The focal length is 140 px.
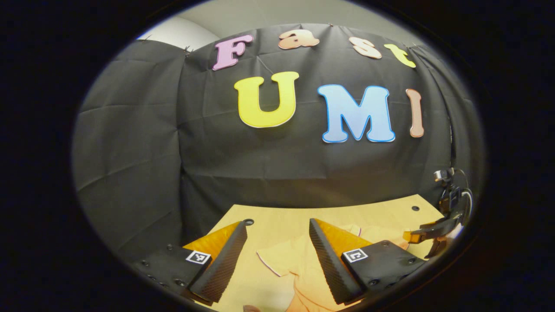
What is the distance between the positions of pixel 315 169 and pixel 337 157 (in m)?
0.137

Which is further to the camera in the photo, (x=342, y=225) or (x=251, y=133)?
(x=251, y=133)

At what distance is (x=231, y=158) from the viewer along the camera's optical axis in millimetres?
771

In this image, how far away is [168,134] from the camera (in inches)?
28.83

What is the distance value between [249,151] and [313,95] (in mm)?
504

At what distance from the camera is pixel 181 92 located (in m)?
0.769

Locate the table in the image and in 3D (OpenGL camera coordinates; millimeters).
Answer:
[277, 216], at (5, -332, -646)

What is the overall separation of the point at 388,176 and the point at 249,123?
87.3 centimetres

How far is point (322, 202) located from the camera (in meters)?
0.709

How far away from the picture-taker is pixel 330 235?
99 mm

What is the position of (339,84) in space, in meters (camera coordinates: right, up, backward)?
(0.354, 0.478, -0.623)

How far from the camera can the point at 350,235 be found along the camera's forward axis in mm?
92

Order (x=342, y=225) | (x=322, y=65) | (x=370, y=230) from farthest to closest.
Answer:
(x=322, y=65) → (x=342, y=225) → (x=370, y=230)

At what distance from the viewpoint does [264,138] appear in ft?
2.403

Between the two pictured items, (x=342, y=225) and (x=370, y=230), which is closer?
(x=370, y=230)

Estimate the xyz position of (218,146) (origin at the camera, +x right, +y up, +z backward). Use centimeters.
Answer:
(-34.6, 8.1, -77.4)

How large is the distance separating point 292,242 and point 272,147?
0.528 meters

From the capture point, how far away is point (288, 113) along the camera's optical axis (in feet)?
2.313
